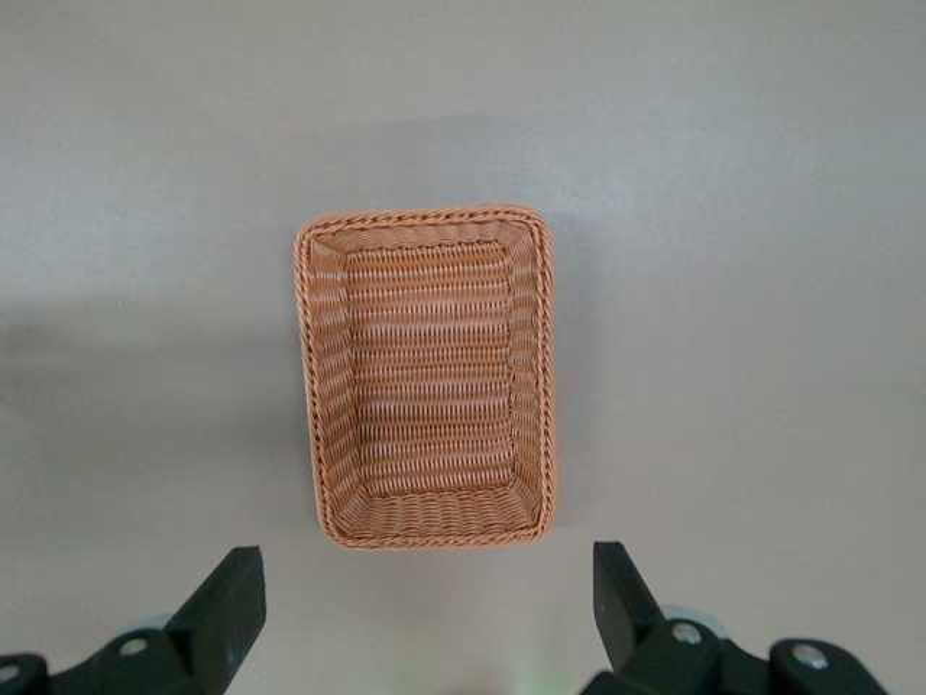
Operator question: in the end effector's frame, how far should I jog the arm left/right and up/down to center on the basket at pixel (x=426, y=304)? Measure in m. left by 0.028 m / up by 0.057 m
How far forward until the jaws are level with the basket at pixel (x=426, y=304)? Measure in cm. 44.4 cm
